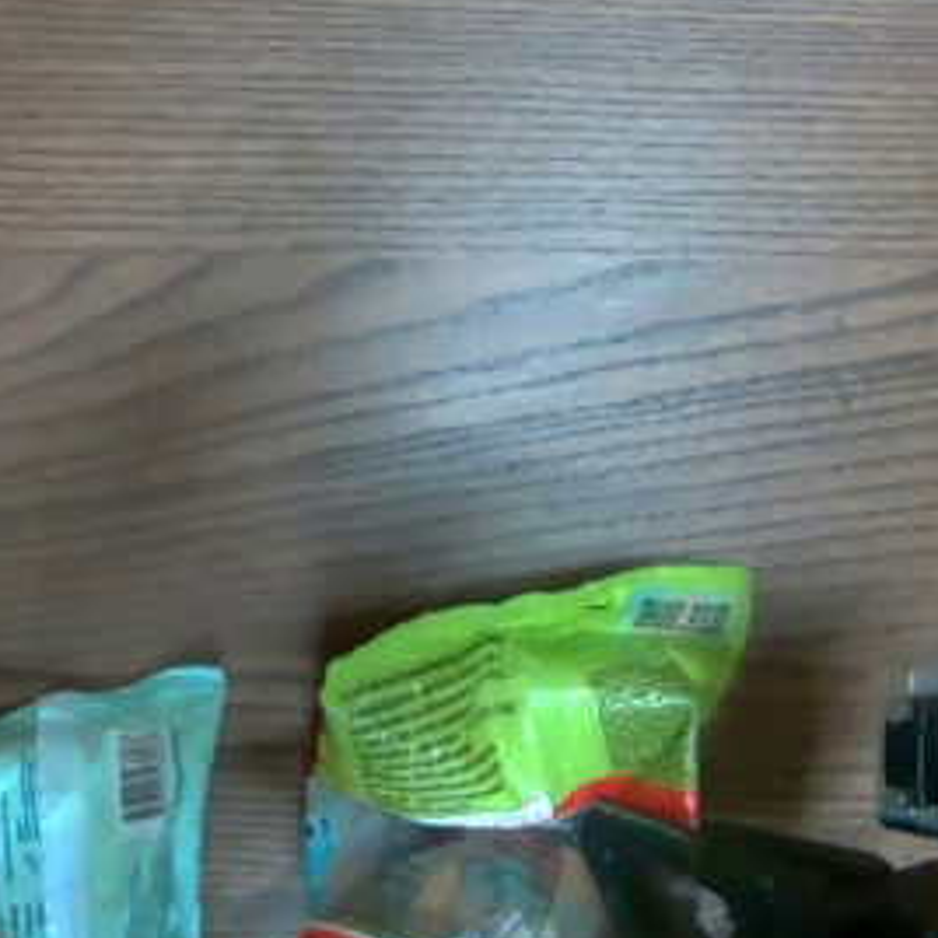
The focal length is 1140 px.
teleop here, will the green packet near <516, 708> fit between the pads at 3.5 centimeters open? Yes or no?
no
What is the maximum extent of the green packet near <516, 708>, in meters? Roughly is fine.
From one end to the other, the green packet near <516, 708> is roughly 0.12 meters.
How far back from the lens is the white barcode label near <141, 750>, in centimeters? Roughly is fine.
Measured from the camera, the white barcode label near <141, 750> is 32 centimeters away.
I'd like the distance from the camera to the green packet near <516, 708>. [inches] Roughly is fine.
The camera is separated from the green packet near <516, 708> by 12 inches.
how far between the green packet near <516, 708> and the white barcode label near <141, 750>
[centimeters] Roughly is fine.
The straight-line distance between the green packet near <516, 708> and the white barcode label near <141, 750> is 11 centimeters.
